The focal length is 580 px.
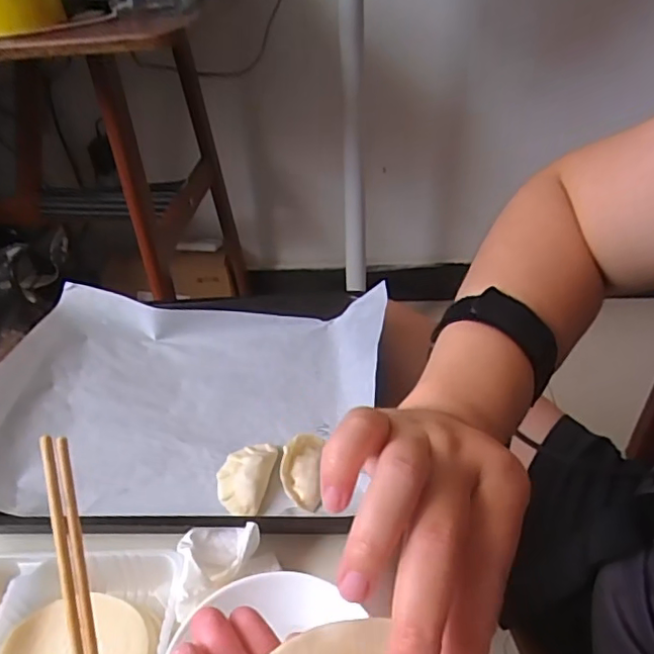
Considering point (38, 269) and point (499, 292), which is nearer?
point (499, 292)

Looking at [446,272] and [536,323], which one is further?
[446,272]

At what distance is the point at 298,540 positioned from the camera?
0.376 m

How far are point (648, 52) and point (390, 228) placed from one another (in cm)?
67.7

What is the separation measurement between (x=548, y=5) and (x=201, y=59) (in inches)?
26.03

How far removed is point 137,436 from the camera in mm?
470

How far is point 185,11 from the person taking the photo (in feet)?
2.481

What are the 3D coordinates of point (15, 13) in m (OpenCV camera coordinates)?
(-0.376, -0.370, 0.719)

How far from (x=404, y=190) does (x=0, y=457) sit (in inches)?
49.27

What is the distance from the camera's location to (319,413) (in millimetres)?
482

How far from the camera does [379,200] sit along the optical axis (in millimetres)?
1507

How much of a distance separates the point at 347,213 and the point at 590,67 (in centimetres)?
62.1

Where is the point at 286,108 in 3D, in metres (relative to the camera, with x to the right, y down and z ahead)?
(-0.098, -0.487, 1.383)

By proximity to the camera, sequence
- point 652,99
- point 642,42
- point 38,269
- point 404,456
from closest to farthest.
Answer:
point 404,456 → point 38,269 → point 642,42 → point 652,99

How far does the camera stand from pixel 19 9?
0.714 metres

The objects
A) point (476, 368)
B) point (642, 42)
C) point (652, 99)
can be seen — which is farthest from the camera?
point (652, 99)

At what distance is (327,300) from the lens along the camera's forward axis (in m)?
1.639

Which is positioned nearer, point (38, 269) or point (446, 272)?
point (38, 269)

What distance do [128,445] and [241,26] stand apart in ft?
2.912

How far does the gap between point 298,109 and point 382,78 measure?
32.1cm

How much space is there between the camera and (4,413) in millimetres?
467

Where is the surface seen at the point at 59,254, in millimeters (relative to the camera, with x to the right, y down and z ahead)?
(-622, -161, 1326)

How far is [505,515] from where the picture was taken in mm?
198
